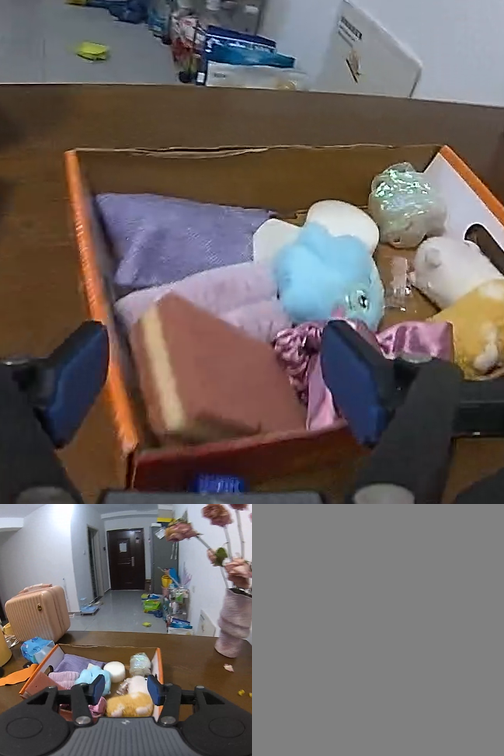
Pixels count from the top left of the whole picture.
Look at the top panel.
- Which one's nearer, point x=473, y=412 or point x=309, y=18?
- point x=473, y=412
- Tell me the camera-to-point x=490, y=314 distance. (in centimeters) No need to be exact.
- about 37 centimetres
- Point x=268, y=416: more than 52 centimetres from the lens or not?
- no
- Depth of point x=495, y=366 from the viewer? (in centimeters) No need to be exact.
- about 36 centimetres
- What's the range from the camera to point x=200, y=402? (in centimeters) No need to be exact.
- about 25 centimetres
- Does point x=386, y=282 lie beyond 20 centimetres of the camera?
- yes
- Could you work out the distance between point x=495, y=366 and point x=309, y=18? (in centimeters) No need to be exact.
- about 157 centimetres
